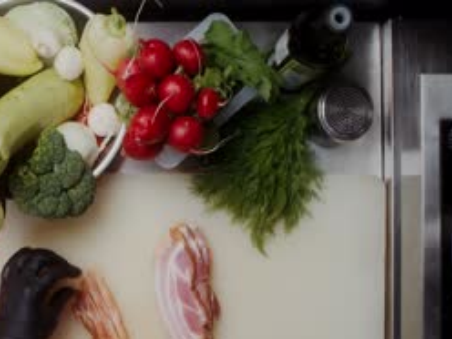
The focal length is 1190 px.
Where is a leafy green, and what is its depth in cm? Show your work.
Pixel: (263, 170)
Endpoints: (243, 225), (292, 95)
Size in the image = sqrt((292 - 243)^2 + (225 - 95)^2) = 139 px
Physical size: about 17.5 cm
Depth = focal length * physical size / size in the image = 1190 * 17.5 / 139 = 149.8 cm
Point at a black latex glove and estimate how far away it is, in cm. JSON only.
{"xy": [24, 310], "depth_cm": 147.8}
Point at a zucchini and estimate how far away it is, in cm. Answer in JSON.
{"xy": [19, 121], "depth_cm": 140.0}
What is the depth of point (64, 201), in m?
1.43
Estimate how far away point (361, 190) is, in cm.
154.8
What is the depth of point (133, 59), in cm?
138.7
